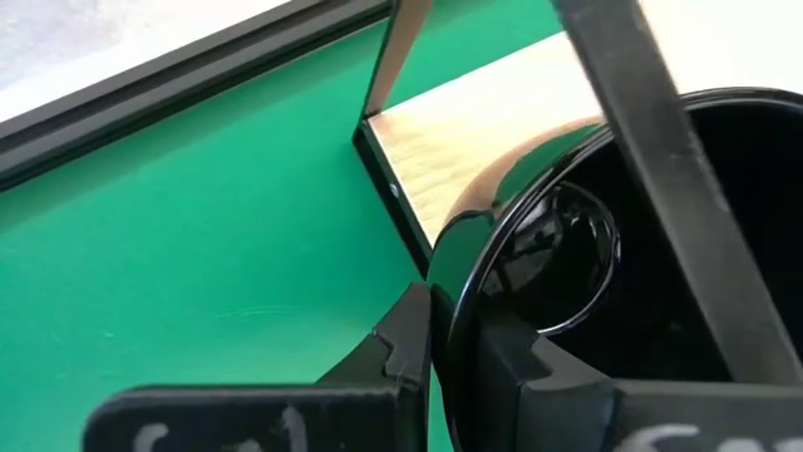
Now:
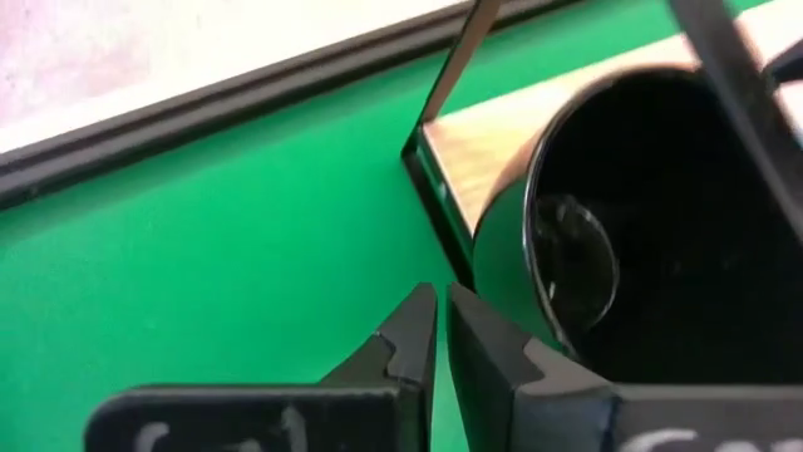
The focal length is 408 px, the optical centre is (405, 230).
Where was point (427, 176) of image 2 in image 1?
[379, 165]
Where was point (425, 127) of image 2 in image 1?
[371, 121]
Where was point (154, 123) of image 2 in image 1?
[75, 117]
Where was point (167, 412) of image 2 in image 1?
on the gripper
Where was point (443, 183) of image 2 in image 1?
[394, 182]
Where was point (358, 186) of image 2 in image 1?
[308, 175]
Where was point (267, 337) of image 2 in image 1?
[224, 336]
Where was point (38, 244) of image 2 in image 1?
out of view
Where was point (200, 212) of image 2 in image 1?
[139, 213]
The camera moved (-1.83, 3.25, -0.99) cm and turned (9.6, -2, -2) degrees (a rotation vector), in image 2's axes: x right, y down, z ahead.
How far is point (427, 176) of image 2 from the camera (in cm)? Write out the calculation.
Same point in image 1: (379, 165)
Lens distortion: small
Without the rotation = (379, 165) rotated by (-9.6, 2, 2) degrees = (395, 233)
Disparity in y = 233 - 176 = 57 px
Pixels from centre = 233 - 230 = 3 px
Depth = (focal length * move down - pixels from centre * move ahead) / disparity = (408 * 3.25 - 3 * (-0.99)) / 57 = (1326 - (-2.97)) / 57 = 1328.97 / 57 = 23.3 cm
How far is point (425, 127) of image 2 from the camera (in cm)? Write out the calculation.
Same point in image 1: (371, 121)
Lens distortion: small
Without the rotation = (371, 121) rotated by (-9.6, 2, 2) degrees = (389, 191)
Disparity in y = 191 - 127 = 64 px
Pixels from centre = 191 - 230 = -39 px
Depth = (focal length * move down - pixels from centre * move ahead) / disparity = (408 * 3.25 - (-39) * (-0.99)) / 64 = (1326 - 38.61) / 64 = 1287.39 / 64 = 20.1 cm
